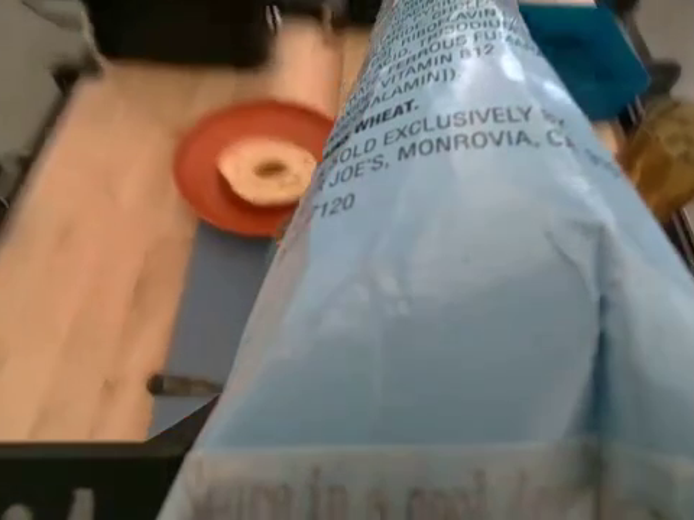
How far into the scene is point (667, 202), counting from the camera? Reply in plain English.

I'd say 42.5 centimetres.

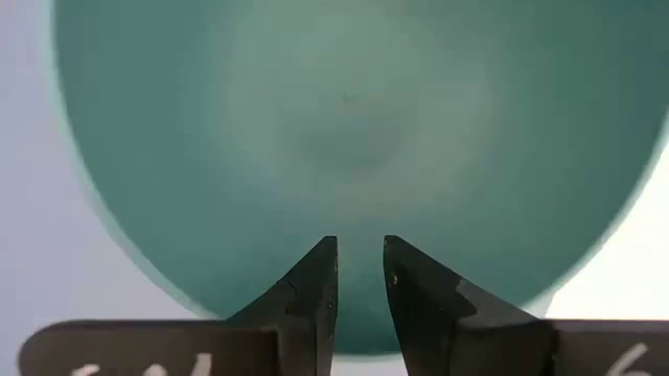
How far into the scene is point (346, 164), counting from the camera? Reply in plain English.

I'd say 14.6 centimetres.

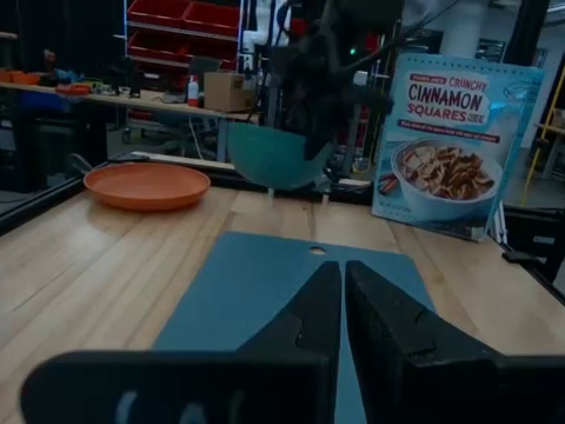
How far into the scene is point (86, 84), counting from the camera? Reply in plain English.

I'd say 307.1 centimetres.

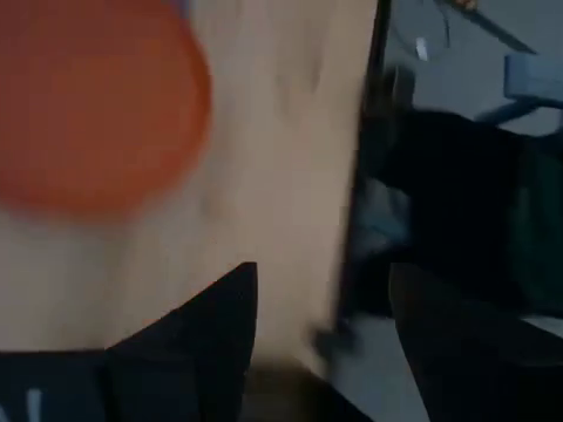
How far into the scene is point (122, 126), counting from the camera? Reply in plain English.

I'd say 30.5 centimetres.

